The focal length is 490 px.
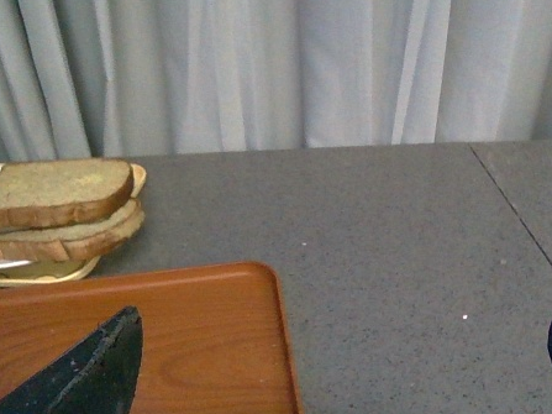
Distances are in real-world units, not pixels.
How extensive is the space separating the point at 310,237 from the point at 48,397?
1.491ft

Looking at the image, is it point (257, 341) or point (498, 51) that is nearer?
point (257, 341)

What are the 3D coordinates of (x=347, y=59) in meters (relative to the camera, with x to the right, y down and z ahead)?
(0.089, -0.181, 0.603)

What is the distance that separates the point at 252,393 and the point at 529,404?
0.20 m

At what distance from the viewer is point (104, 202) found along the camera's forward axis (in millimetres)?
474

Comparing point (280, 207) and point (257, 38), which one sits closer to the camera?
point (280, 207)

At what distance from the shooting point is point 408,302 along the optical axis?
1.418 ft

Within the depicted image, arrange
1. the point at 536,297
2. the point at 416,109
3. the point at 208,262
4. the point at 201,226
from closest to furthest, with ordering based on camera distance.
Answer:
the point at 536,297, the point at 208,262, the point at 201,226, the point at 416,109

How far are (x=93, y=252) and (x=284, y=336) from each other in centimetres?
20.2

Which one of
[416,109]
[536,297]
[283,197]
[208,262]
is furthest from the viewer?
[416,109]

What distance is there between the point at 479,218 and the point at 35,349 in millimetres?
455

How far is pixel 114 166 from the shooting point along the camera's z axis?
1.718ft

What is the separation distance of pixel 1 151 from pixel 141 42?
0.849 feet

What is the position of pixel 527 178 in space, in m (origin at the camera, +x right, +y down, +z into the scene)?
(0.320, -0.036, 0.606)

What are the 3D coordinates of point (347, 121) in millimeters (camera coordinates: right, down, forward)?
(97, -115, 663)

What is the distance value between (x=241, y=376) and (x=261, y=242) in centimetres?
17.1

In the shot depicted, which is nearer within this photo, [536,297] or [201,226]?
[536,297]

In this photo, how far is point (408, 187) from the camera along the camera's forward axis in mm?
599

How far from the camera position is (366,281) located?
459mm

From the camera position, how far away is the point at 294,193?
601 mm

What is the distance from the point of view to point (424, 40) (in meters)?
0.59

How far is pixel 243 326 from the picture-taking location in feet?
1.37

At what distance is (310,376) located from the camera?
1.219 ft
